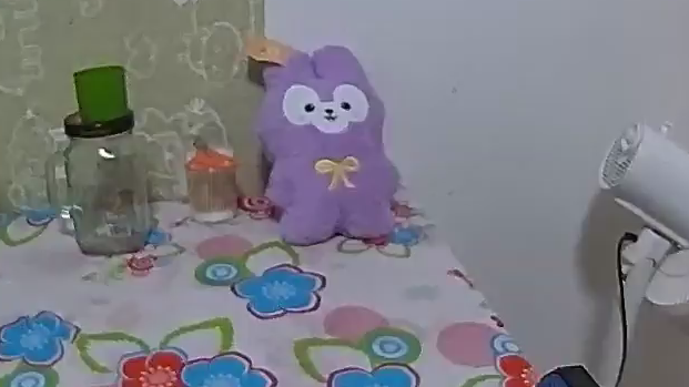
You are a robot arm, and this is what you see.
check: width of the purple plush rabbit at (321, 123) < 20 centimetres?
yes
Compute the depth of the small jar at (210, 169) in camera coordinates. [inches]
28.3
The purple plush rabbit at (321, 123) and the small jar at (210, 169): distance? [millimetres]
125
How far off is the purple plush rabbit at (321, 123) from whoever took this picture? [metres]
0.700
